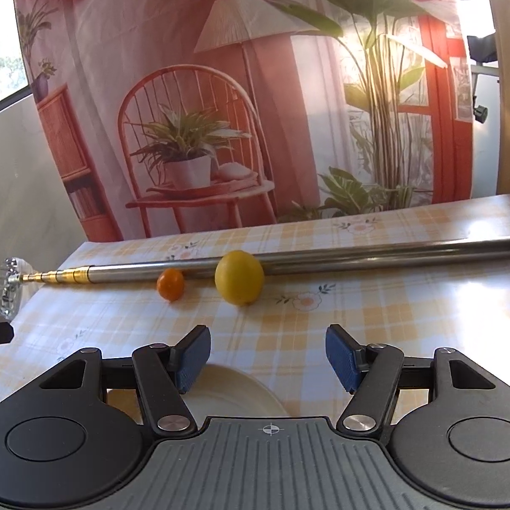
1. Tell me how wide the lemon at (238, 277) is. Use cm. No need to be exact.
5 centimetres
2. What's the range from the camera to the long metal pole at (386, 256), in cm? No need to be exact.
34 centimetres
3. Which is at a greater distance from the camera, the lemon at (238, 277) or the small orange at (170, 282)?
the small orange
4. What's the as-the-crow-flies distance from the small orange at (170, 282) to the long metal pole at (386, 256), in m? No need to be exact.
0.26 metres
